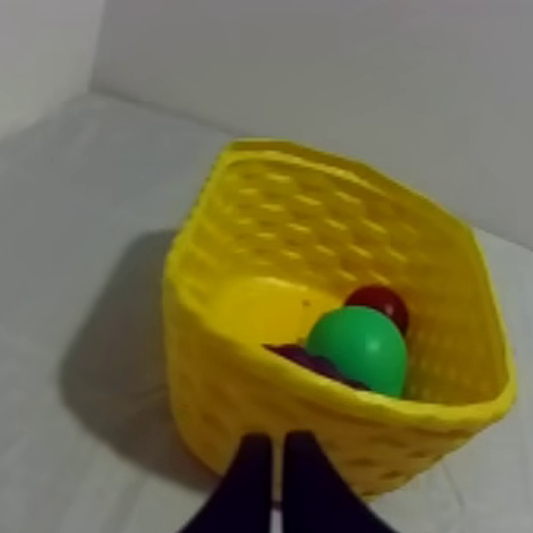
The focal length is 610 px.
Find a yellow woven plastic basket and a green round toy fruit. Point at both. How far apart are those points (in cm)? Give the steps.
Yellow woven plastic basket: pixel (241, 380), depth: about 25.5 cm
Green round toy fruit: pixel (356, 350), depth: about 34.5 cm
Offset across the image: about 6.2 cm
Depth offset = 34.5 - 25.5 = 9.0 cm
Straight-line distance = sqrt(offset across the image^2 + depth offset^2) = sqrt(6.2^2 + 9.0^2) = 10.9 cm
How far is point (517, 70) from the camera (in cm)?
55.2
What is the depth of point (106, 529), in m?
0.277
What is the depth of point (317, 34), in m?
0.594
